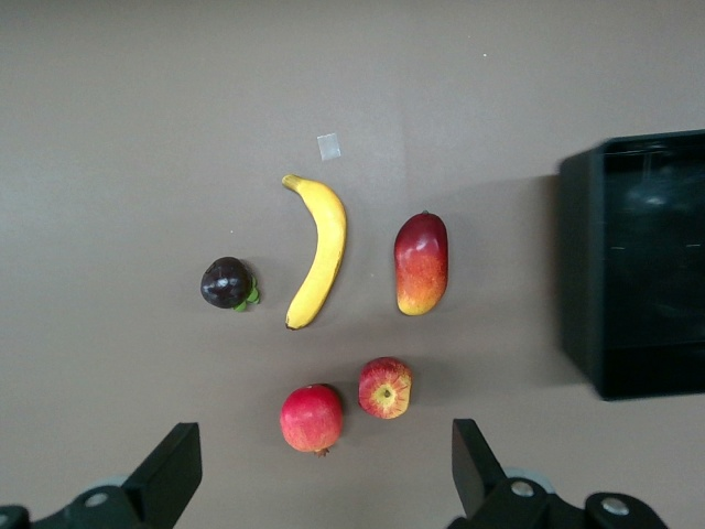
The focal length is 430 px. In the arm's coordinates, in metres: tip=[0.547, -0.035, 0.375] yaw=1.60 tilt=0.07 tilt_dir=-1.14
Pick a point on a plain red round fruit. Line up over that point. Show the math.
Plain red round fruit: at (312, 412)
Spot straight below the gripper: (367, 283)
Gap right in the image ≈ -0.064 m
Gap up in the image ≈ -0.144 m
Image right, in the arm's axes = (cos(yaw), sin(yaw)) = (cos(1.60), sin(1.60)) = (-0.029, 1.000)
Image up, in the arm's axes = (-sin(yaw), cos(yaw)) = (-1.000, -0.029)
Move = gap right × image right + gap up × image up = -0.064 × (-0.029, 1.000) + (-0.144) × (-1.000, -0.029) = (0.146, -0.060) m
Target = tip + move = (0.547, -0.035) + (0.146, -0.060) = (0.693, -0.095) m
Distance to move = √(0.146² + (-0.060)²) = 0.158 m
Lined up before the move (within 0.02 m)? 0.158 ≥ 0.02, so no
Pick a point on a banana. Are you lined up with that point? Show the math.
Banana: at (324, 204)
Spot straight below the gripper: (367, 283)
Gap right in the image ≈ -0.048 m
Gap up in the image ≈ 0.099 m
Image right, in the arm's axes = (cos(yaw), sin(yaw)) = (cos(1.60), sin(1.60)) = (-0.029, 1.000)
Image up, in the arm's axes = (-sin(yaw), cos(yaw)) = (-1.000, -0.029)
Move = gap right × image right + gap up × image up = -0.048 × (-0.029, 1.000) + 0.099 × (-1.000, -0.029) = (-0.098, -0.051) m
Target = tip + move = (0.547, -0.035) + (-0.098, -0.051) = (0.449, -0.086) m
Distance to move = √((-0.098)² + (-0.051)²) = 0.110 m
Lined up (within 0.02 m)? 0.110 ≥ 0.02, so no
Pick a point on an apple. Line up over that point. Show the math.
Apple: at (386, 375)
Spot straight below the gripper: (367, 283)
Gap right in the image ≈ 0.023 m
Gap up in the image ≈ -0.099 m
Image right, in the arm's axes = (cos(yaw), sin(yaw)) = (cos(1.60), sin(1.60)) = (-0.029, 1.000)
Image up, in the arm's axes = (-sin(yaw), cos(yaw)) = (-1.000, -0.029)
Move = gap right × image right + gap up × image up = 0.023 × (-0.029, 1.000) + (-0.099) × (-1.000, -0.029) = (0.098, 0.026) m
Target = tip + move = (0.547, -0.035) + (0.098, 0.026) = (0.645, -0.009) m
Distance to move = √(0.098² + 0.026²) = 0.101 m
Lined up before the move (within 0.02 m)? 0.101 ≥ 0.02, so no
